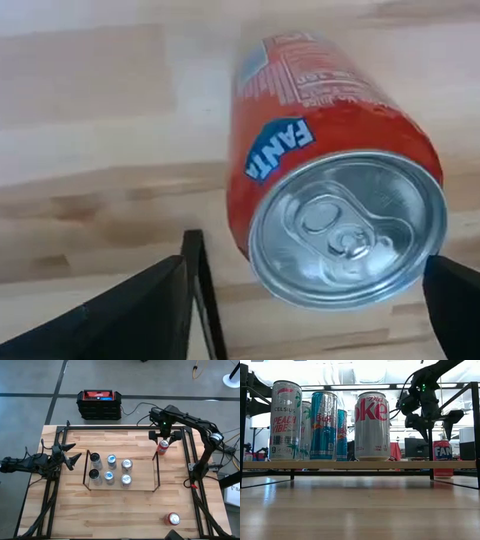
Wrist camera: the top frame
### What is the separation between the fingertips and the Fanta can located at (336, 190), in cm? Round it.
approximately 3 centimetres

